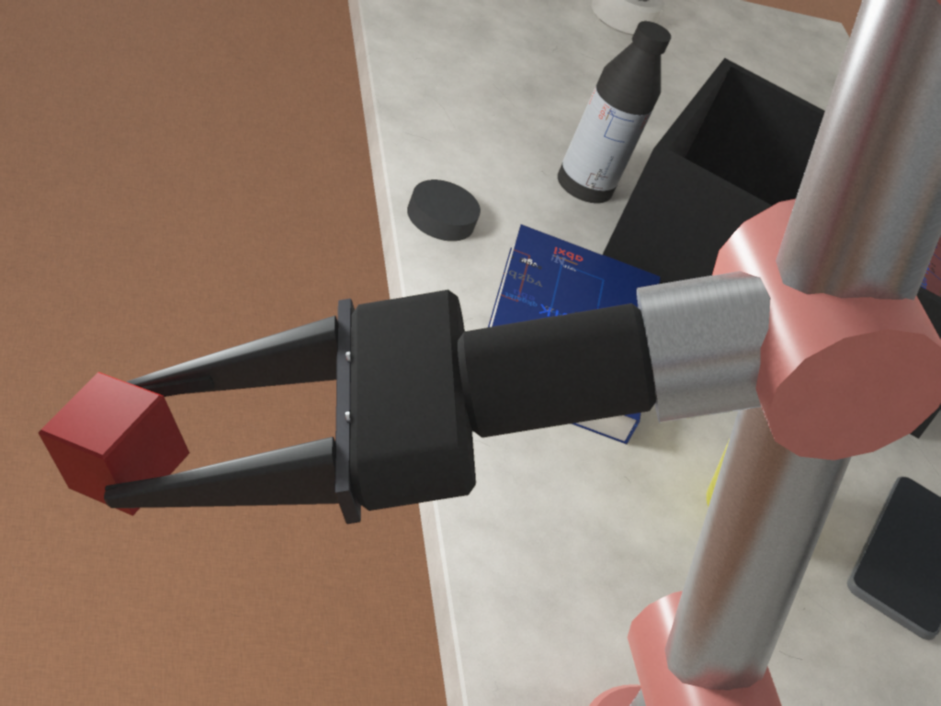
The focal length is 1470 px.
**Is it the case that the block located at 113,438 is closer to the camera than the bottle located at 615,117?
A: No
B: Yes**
B

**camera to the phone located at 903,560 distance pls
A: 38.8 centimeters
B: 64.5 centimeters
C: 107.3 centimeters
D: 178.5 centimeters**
C

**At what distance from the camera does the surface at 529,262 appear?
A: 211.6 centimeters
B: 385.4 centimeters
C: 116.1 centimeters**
C

